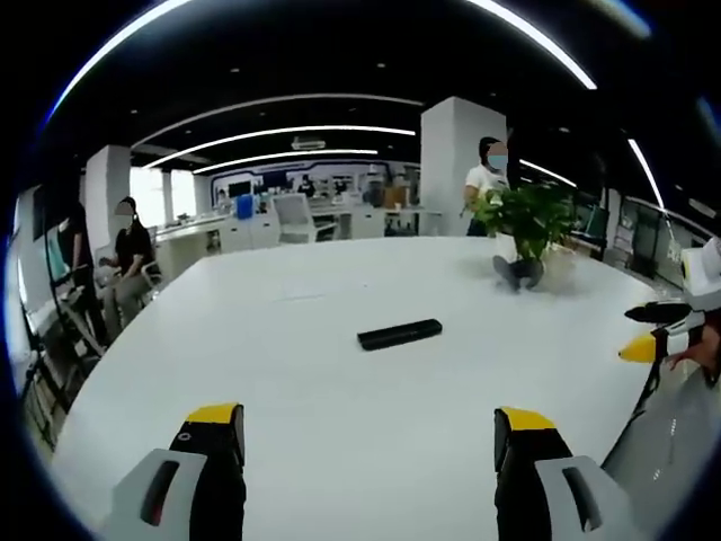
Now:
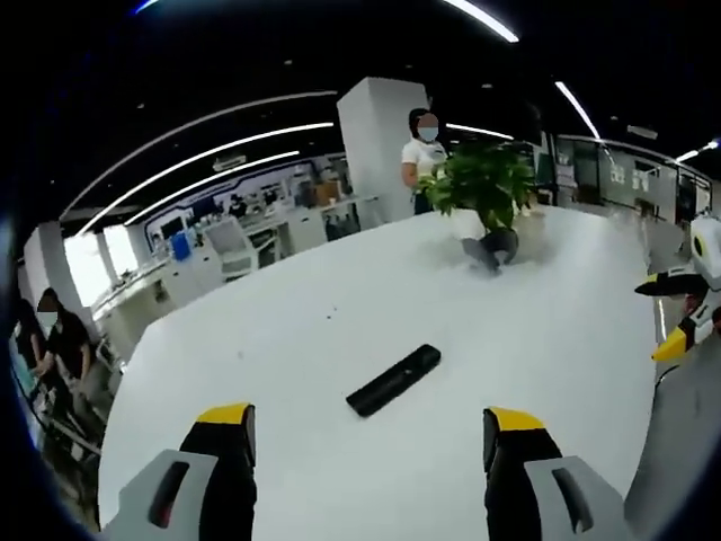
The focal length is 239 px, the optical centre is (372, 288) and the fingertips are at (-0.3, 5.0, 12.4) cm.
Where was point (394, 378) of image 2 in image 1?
[401, 333]
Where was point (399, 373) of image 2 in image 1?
[406, 331]
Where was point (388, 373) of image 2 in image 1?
[397, 328]
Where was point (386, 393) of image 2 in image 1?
[391, 340]
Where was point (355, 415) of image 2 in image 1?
[360, 347]
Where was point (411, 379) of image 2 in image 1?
[414, 337]
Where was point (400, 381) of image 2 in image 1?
[405, 336]
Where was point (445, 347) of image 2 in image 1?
[448, 326]
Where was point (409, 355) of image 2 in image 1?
[418, 322]
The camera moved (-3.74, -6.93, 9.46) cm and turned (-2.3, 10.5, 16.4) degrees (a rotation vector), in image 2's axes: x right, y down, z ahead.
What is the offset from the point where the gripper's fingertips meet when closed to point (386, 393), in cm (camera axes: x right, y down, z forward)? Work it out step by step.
Same point in image 1: (391, 340)
Lens distortion: too large to triangulate
Estimated depth ≈ 29.1 cm
Right of the camera ≈ 1.9 cm
Down from the camera ≈ 13.8 cm
Offset = (right, down, depth) - fingertips = (1.9, 13.8, 29.1) - (-0.3, 5.0, 12.4) = (2.2, 8.8, 16.7) cm
Between the fingers? no
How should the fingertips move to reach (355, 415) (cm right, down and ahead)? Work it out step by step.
Same point in image 1: (360, 347)
Lens distortion: too large to triangulate
Estimated depth ≈ 27.6 cm
Right of the camera ≈ -2.2 cm
Down from the camera ≈ 16.3 cm
Offset = (right, down, depth) - fingertips = (-2.2, 16.3, 27.6) - (-0.3, 5.0, 12.4) = (-1.9, 11.3, 15.2) cm
Between the fingers? no
